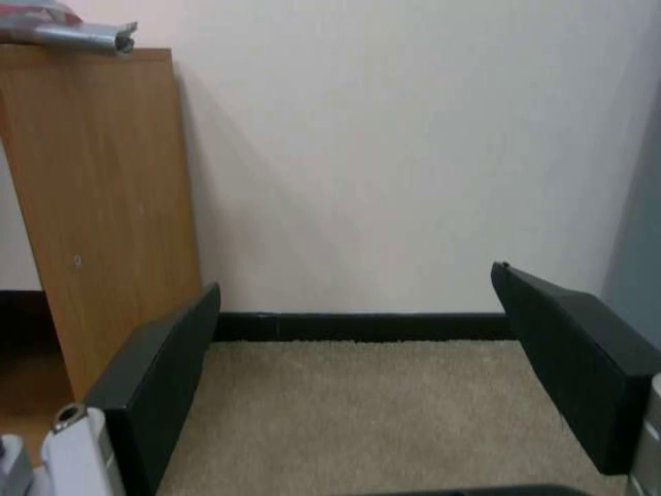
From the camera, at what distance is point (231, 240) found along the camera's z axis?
67.2 cm

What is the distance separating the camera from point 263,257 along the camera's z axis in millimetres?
685

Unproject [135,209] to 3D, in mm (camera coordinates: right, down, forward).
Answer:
(-267, -41, 455)

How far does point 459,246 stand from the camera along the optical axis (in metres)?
0.677

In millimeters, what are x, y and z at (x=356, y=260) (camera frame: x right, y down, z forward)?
(51, 17, 686)

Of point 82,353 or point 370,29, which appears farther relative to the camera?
point 370,29

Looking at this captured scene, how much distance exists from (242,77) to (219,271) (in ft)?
0.956

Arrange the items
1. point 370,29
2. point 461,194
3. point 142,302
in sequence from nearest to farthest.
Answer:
1. point 142,302
2. point 370,29
3. point 461,194

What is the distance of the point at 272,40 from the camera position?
0.560 meters

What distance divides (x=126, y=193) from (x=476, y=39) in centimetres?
56.5

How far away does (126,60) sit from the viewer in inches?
16.87

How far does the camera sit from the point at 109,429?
0.241ft

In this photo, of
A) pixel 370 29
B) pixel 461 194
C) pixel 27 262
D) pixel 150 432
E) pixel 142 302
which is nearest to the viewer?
pixel 150 432

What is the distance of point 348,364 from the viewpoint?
690 mm

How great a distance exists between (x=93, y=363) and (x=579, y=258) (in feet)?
2.762

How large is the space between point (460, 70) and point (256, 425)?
575mm

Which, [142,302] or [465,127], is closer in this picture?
[142,302]

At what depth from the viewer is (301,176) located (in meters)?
0.632

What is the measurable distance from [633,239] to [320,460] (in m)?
0.645

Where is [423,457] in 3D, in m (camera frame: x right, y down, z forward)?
(0.147, 0.249, 0.535)

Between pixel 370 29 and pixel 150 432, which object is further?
pixel 370 29

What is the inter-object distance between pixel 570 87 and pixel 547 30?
0.089m

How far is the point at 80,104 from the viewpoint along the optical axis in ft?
1.159
